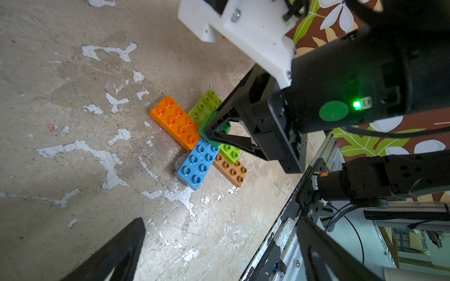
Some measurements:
(1) Should you shift left or right to be lined up with the tan-brown brick seen at <232, 171>? Return JSON.
Solution: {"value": "right"}
(2) Let me know the depth of the tan-brown brick seen at <232, 171>. Answer in cm. Return JSON.
Solution: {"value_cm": 23.4}
